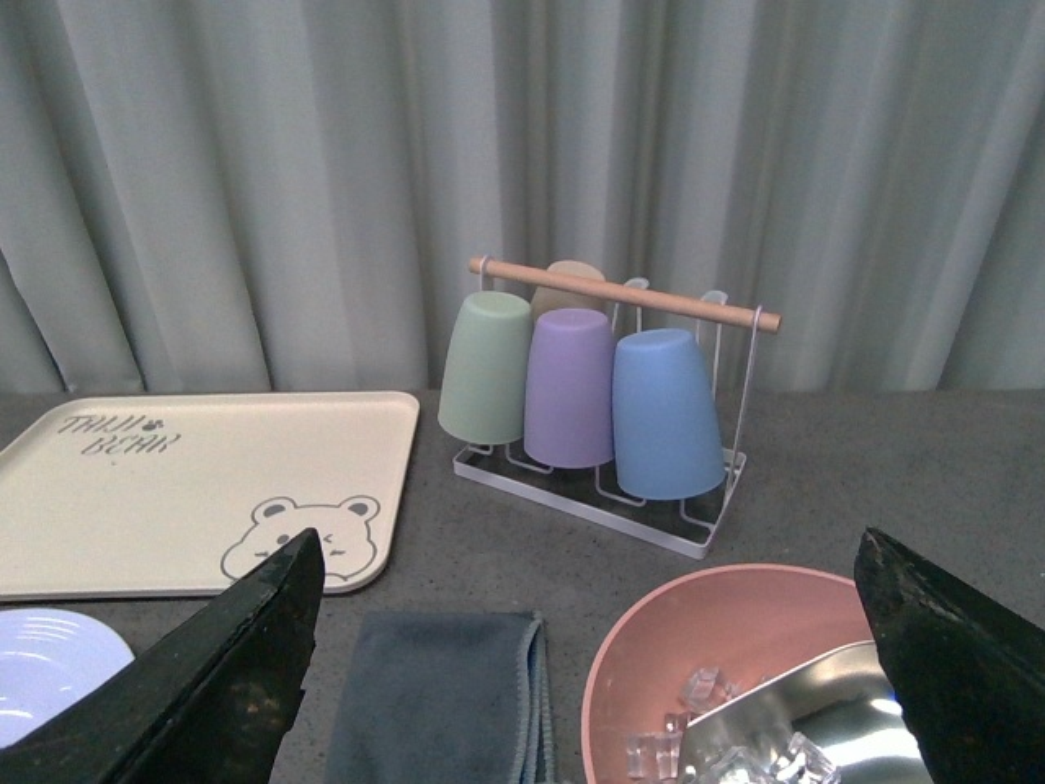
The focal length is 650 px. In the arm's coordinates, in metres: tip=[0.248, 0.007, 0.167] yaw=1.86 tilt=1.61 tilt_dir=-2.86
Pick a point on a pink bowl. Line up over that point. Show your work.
Pink bowl: pixel (719, 652)
Where the gripper would land: below the image
Offset right in the image ≈ 0.092 m
Offset up in the image ≈ 0.168 m
Image right, in the arm's axes = (cos(yaw), sin(yaw)) = (cos(1.86), sin(1.86)) = (-0.285, 0.958)
Image up, in the arm's axes = (-sin(yaw), cos(yaw)) = (-0.958, -0.285)
Move = offset right × image right + offset up × image up = 0.092 × (-0.285, 0.958) + 0.168 × (-0.958, -0.285) = (-0.187, 0.040) m
New position = tip + move = (0.248, 0.007) + (-0.187, 0.040) = (0.061, 0.047) m
Length of the move = √((-0.187)² + 0.040²) = 0.191 m
Lined up before the move (within 0.02 m)? 0.191 ≥ 0.02, so no
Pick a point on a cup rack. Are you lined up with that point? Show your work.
Cup rack: pixel (618, 518)
Where the gripper would land: below the image
Offset right in the image ≈ 0.059 m
Offset up in the image ≈ 0.330 m
Image right, in the arm's axes = (cos(yaw), sin(yaw)) = (cos(1.86), sin(1.86)) = (-0.285, 0.958)
Image up, in the arm's axes = (-sin(yaw), cos(yaw)) = (-0.958, -0.285)
Move = offset right × image right + offset up × image up = 0.059 × (-0.285, 0.958) + 0.330 × (-0.958, -0.285) = (-0.333, -0.038) m
New position = tip + move = (0.248, 0.007) + (-0.333, -0.038) = (-0.085, -0.031) m
Length of the move = √((-0.333)² + (-0.038)²) = 0.335 m
Lined up (within 0.02 m)? 0.335 ≥ 0.02, so no
